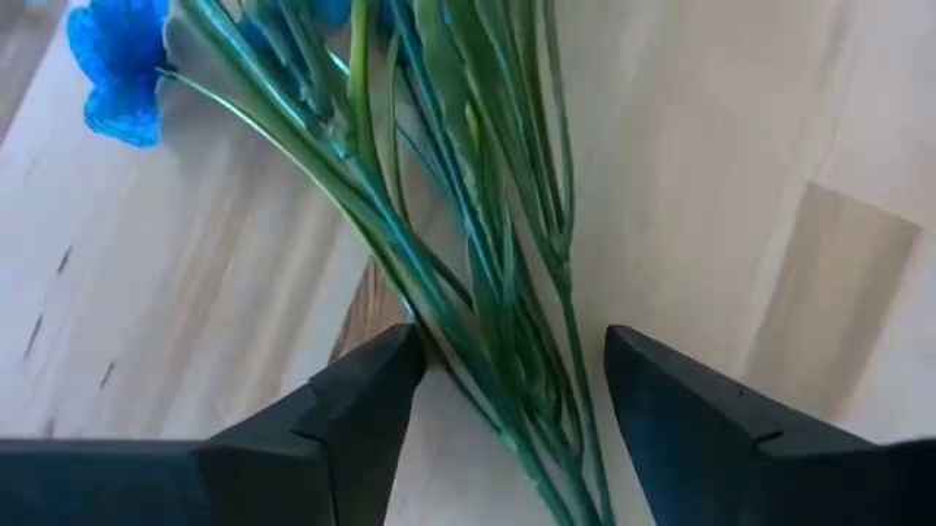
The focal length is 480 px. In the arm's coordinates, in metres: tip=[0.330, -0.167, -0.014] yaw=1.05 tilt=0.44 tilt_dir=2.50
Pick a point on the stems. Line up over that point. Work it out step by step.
Stems: at (483, 292)
Where the gripper would land: (515, 350)
Offset right in the picture: about -0.007 m
Offset up in the picture: about 0.013 m
Picture right, in the arm's axes = (cos(yaw), sin(yaw)) = (cos(1.05), sin(1.05)) = (0.498, 0.867)
Picture up, in the arm's axes = (-sin(yaw), cos(yaw)) = (-0.867, 0.498)
Move = offset right * picture right + offset up * picture up = -0.007 * (0.498, 0.867) + 0.013 * (-0.867, 0.498) = (-0.015, 0.000) m
Goal = tip + move = (0.330, -0.167) + (-0.015, 0.000) = (0.315, -0.167) m
Length of the move = sqrt((-0.015)^2 + 0.000^2) = 0.015 m
Lined up before moving (within 0.02 m)? 0.015 < 0.02, so yes
